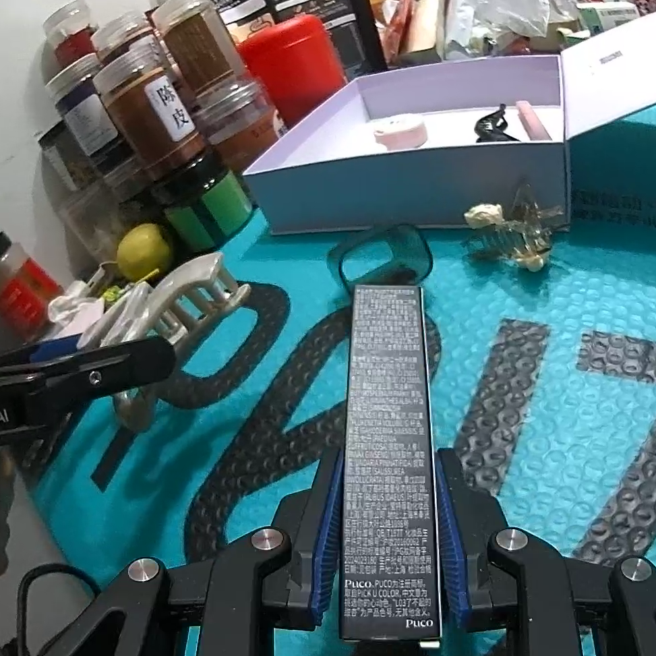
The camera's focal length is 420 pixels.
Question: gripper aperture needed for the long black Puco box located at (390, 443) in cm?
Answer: 2.5

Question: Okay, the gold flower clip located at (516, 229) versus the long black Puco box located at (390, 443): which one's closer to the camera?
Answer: long black Puco box

